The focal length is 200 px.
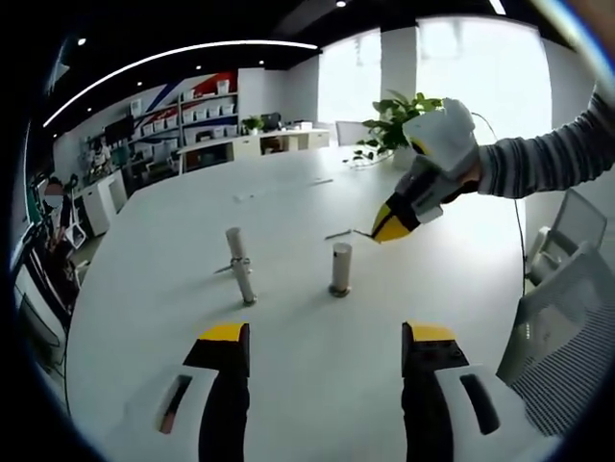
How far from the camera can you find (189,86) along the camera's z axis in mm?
3242

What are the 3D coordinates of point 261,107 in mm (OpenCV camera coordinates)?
(-1517, -3297, 4356)

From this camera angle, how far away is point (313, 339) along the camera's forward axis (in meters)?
0.186

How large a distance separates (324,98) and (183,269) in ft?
14.623

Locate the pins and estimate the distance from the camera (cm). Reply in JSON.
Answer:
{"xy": [338, 269], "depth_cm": 21.7}

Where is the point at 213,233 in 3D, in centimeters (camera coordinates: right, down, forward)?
(-20.5, -0.4, 35.3)

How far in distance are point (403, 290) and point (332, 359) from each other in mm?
130

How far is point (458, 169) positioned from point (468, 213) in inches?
15.10

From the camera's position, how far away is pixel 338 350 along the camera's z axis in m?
0.175

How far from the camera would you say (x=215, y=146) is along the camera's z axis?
3909mm

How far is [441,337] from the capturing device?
0.079 metres

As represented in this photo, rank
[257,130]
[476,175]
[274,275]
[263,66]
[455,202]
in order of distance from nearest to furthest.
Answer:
1. [476,175]
2. [274,275]
3. [455,202]
4. [257,130]
5. [263,66]

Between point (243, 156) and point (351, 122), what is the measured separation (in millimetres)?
1663

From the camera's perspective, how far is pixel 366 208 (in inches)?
17.61

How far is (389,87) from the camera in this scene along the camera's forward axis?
221.9 cm

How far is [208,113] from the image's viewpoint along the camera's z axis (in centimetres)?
361.4

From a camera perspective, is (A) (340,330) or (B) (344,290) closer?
(A) (340,330)

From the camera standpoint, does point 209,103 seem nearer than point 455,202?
No
